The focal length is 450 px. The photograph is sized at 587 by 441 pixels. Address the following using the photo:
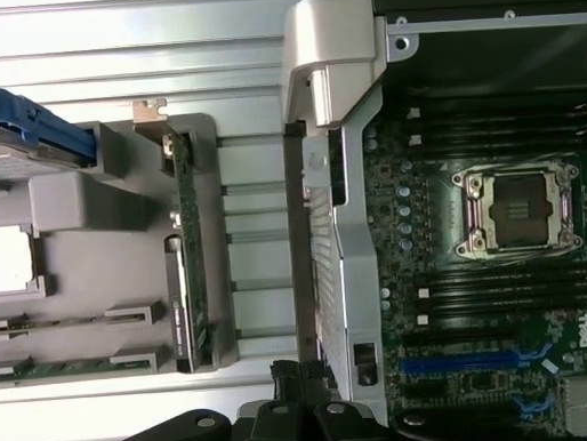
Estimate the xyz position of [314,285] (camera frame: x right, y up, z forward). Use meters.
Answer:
(0.016, -0.050, 0.344)

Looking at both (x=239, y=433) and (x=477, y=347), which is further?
(x=477, y=347)

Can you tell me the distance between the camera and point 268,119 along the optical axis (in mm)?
371

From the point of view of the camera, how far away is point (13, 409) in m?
0.359

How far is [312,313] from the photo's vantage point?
13.90 inches

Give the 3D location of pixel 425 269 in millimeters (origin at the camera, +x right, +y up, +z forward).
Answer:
(104, -38, 356)

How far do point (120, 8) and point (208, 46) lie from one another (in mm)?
78

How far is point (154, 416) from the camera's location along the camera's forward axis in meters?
0.363

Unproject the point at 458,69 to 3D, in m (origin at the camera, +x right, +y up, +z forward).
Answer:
(0.103, 0.095, 0.288)

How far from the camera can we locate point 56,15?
0.365m

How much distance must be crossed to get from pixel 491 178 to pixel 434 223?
0.056 metres

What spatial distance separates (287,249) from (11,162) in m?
0.204

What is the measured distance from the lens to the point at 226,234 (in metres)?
0.367

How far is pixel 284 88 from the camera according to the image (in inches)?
10.62

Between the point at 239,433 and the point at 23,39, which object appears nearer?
the point at 239,433

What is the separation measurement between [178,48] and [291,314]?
23.7 centimetres

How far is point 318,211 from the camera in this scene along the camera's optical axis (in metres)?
0.288

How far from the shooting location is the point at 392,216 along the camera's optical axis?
35.5 centimetres

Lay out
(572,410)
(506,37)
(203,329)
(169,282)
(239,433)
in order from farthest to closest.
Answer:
(572,410)
(203,329)
(169,282)
(506,37)
(239,433)

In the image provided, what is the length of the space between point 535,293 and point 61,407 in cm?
39.7

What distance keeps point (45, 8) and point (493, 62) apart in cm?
34.5

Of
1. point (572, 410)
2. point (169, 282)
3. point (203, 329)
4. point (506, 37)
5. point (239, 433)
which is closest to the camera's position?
point (239, 433)

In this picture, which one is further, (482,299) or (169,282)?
(482,299)
